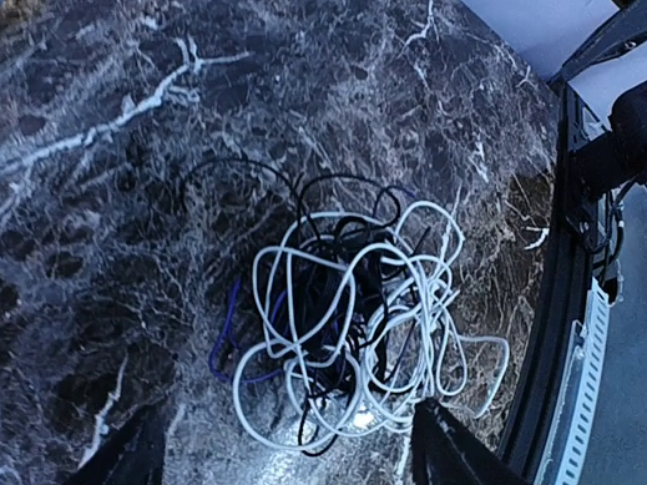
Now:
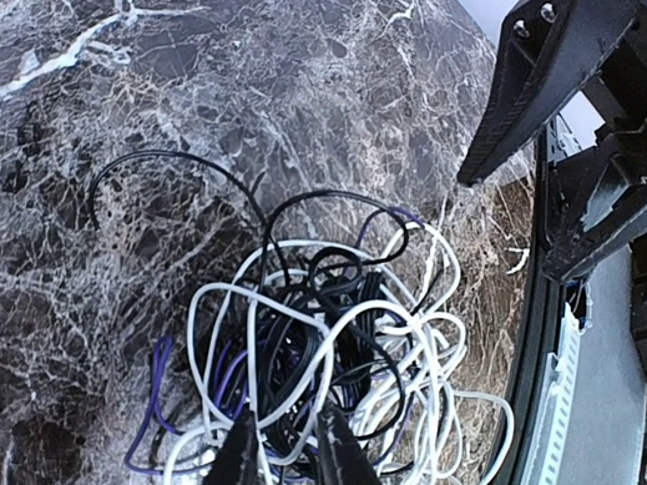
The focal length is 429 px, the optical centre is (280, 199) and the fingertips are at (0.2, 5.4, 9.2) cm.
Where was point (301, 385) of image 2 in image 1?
[329, 312]
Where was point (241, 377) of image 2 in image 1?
[284, 307]
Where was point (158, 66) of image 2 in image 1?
[221, 101]
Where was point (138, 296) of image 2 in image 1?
[216, 257]
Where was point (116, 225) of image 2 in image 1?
[199, 211]
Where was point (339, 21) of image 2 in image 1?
[360, 50]
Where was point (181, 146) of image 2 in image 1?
[241, 156]
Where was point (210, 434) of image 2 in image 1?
[270, 348]
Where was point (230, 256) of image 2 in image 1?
[280, 230]
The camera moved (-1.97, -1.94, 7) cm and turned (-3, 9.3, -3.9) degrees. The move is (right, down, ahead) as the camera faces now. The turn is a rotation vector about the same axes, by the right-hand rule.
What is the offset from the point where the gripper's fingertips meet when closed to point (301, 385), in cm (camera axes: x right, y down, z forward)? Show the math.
Same point in image 1: (329, 312)
Lens distortion: too large to triangulate
Estimated depth ≈ 11.4 cm
Right of the camera ≈ 0.6 cm
Down from the camera ≈ 5.3 cm
Offset = (right, down, depth) - fingertips = (0.6, 5.3, 11.4) - (0.2, 5.4, 9.2) = (0.4, -0.1, 2.2) cm
Would closing now pinch that exact spot? no
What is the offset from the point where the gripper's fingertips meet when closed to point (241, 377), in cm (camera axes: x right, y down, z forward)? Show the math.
Same point in image 1: (284, 307)
Lens distortion: small
With the camera's turn undone = (284, 307) rotated by (3, -9.3, 3.9) degrees = (208, 282)
Parallax in y = 282 - 377 = -95 px
Pixels from centre = 282 - 199 = 83 px
Depth = (focal length * move down - pixels from centre * move ahead) / parallax = (429 * (-1.94) - 83 * 7) / (-95) = (-832.26 - 581) / (-95) = -1413.26 / (-95) = 14.9 cm
Right of the camera ≈ -1.4 cm
Down from the camera ≈ 6.5 cm
Offset = (right, down, depth) - fingertips = (-1.4, 6.5, 14.9) - (0.2, 5.4, 9.2) = (-1.6, 1.1, 5.7) cm
Would closing now pinch that exact spot? no
